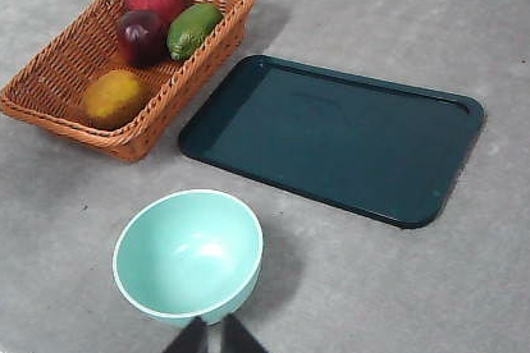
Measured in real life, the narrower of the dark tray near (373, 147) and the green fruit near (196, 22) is the green fruit.
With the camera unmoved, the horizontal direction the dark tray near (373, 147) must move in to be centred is left.
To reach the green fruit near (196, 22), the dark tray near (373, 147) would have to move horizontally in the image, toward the left.
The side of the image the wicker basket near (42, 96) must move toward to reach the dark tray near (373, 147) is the right.
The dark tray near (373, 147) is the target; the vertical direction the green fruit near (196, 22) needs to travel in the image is down.
